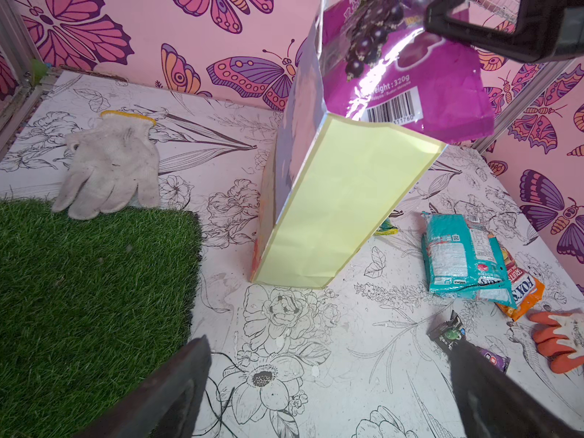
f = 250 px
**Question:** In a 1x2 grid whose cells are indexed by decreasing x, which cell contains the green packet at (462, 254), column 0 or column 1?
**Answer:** Column 0.

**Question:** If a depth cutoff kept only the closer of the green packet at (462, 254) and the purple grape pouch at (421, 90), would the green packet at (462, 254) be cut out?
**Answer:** Yes.

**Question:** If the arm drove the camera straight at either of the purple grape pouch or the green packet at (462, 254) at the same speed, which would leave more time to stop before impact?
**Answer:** The green packet.

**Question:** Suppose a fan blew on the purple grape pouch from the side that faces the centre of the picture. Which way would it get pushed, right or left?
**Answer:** Right.

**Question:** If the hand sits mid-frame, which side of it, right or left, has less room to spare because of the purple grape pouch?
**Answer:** Right.

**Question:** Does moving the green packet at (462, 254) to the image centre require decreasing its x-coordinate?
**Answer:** Yes.

